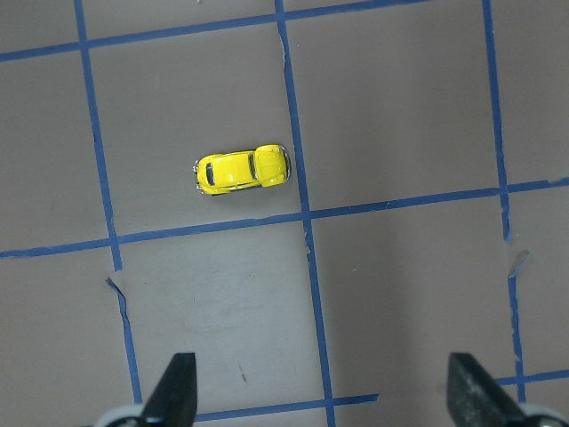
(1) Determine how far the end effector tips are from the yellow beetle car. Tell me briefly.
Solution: The separation between the fingertips and the yellow beetle car measures 33.3 cm.
